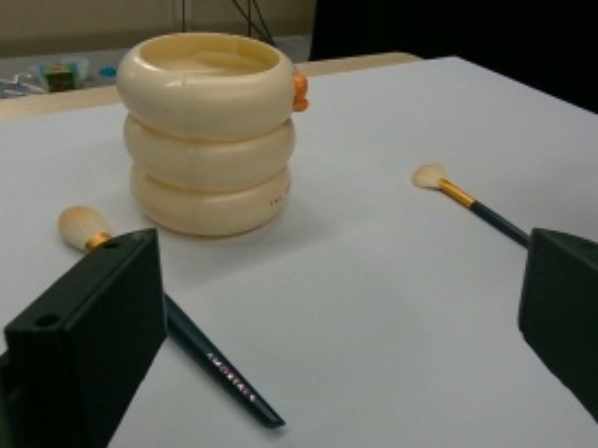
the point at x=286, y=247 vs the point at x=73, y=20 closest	point at x=286, y=247
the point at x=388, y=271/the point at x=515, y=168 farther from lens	point at x=515, y=168
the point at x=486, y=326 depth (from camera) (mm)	258
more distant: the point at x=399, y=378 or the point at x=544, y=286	point at x=399, y=378
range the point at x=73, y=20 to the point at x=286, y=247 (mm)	1500
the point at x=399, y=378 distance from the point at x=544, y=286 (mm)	147
